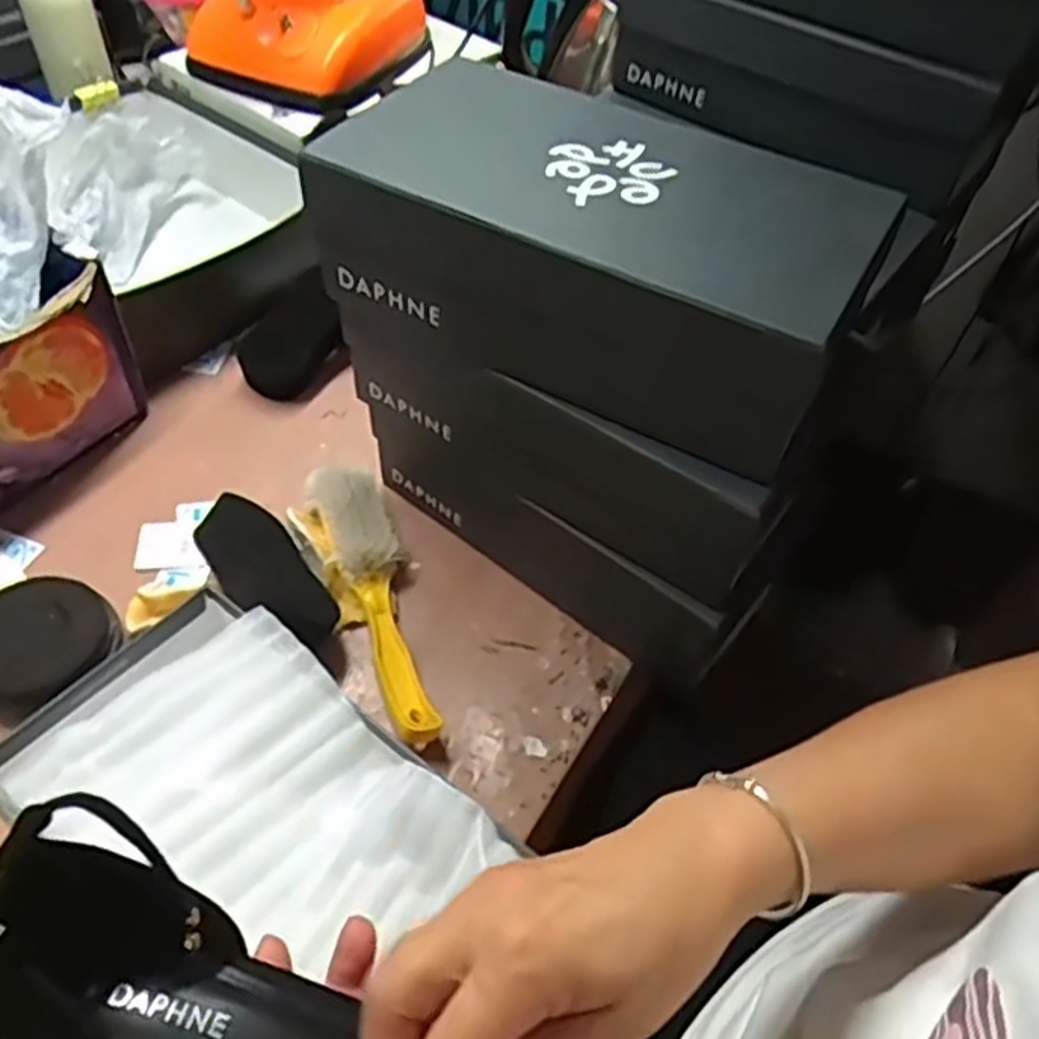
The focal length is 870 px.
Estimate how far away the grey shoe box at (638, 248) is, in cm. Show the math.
Edges: (310, 145), (826, 351)
Actual size across the line of sight ≈ 32.3 cm
Size in pixels = √((826 - 310)² + (351 - 145)²) = 556 px
Distance from the camera = focal length × actual size / size in pixels = 870 × 32.3 / 556 = 50.5 cm
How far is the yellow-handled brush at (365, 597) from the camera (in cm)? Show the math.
Edges: (312, 474), (441, 735)
Actual size across the line of sight ≈ 20.2 cm
Size in pixels = √((441 - 312)² + (735 - 474)²) = 291 px
Distance from the camera = focal length × actual size / size in pixels = 870 × 20.2 / 291 = 60.4 cm
